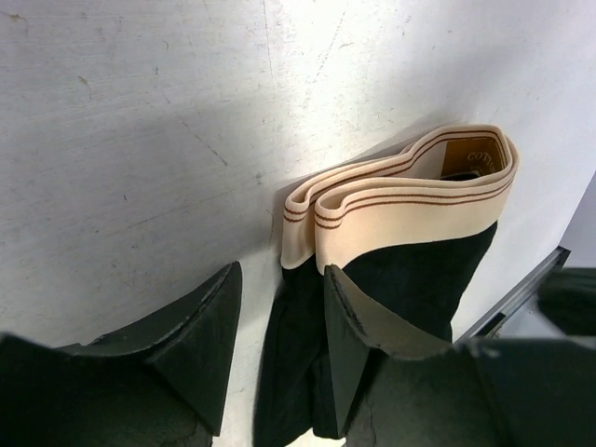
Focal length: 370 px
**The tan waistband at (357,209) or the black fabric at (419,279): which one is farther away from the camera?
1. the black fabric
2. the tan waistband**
1

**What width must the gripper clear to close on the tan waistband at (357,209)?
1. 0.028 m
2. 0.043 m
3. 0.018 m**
2

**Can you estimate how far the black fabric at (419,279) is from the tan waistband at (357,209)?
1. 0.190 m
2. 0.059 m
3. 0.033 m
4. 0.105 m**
4

